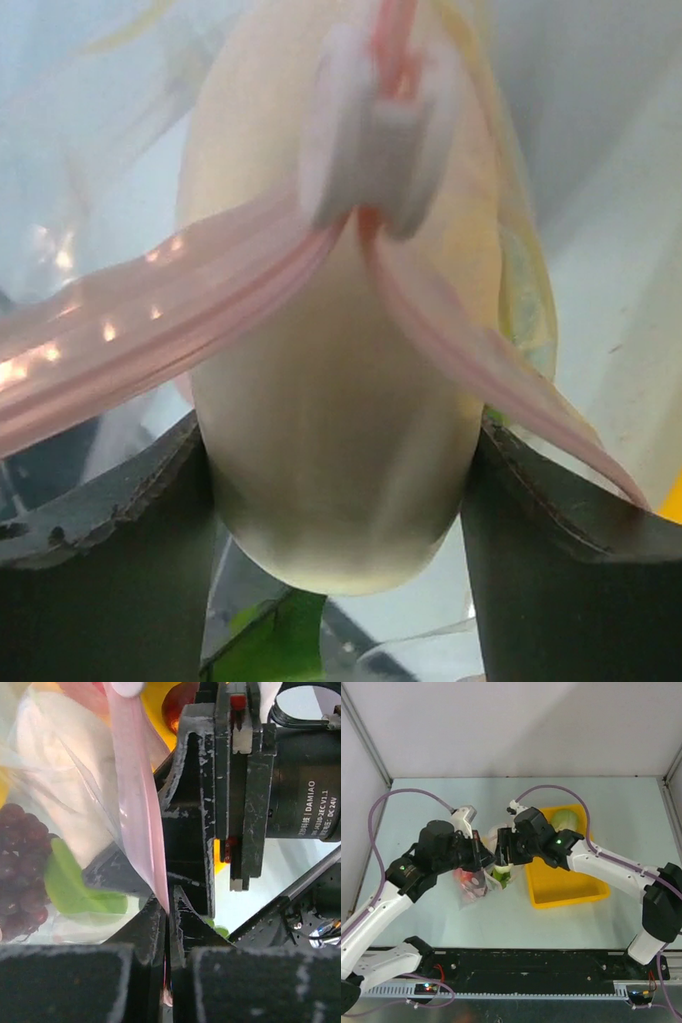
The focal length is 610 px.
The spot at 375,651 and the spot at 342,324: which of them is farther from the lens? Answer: The spot at 375,651.
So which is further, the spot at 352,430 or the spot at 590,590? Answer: The spot at 352,430.
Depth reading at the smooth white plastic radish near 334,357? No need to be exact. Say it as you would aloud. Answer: Ten centimetres.
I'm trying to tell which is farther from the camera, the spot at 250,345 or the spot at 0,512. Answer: The spot at 0,512.
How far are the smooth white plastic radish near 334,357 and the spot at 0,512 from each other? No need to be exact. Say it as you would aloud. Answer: Thirty-five centimetres.
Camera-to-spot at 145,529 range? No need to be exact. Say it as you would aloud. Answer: Eight centimetres.
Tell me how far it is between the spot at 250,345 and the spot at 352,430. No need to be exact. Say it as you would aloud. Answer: Two centimetres.
